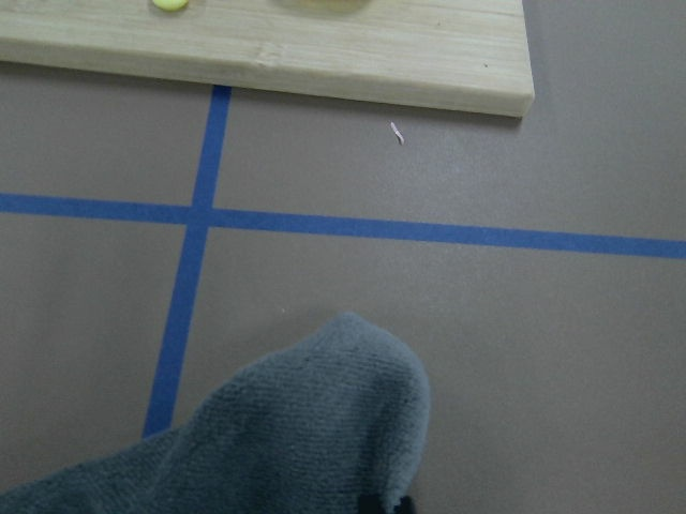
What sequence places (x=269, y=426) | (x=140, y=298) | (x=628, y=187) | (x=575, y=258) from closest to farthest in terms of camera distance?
(x=269, y=426), (x=140, y=298), (x=575, y=258), (x=628, y=187)

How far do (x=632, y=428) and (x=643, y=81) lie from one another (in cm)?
20.7

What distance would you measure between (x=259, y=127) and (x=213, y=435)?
154 mm

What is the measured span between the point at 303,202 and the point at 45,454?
0.146 m

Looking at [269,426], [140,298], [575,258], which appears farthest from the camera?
[575,258]

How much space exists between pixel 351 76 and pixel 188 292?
0.138 meters

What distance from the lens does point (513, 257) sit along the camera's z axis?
9.22 inches

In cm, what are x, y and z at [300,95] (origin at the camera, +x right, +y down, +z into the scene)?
(-2.4, -8.7, 27.0)

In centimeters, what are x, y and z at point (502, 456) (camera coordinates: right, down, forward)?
(6.2, 7.9, 19.4)

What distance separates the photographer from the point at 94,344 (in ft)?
0.663

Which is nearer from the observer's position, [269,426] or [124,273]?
[269,426]

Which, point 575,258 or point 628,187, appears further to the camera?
point 628,187

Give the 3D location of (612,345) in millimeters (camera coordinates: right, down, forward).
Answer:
(118, 40, 218)

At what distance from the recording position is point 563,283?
230mm

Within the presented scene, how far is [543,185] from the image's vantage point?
25.4 centimetres

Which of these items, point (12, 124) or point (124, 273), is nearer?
point (124, 273)

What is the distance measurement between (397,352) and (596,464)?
0.300 ft

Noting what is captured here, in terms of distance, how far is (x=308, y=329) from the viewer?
21.1 centimetres

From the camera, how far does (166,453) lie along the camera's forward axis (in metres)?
0.179

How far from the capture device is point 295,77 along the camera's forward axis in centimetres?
26.0

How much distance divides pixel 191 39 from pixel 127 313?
5.84 inches

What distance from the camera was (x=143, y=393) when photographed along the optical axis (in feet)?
0.639

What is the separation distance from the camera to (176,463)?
0.175 meters
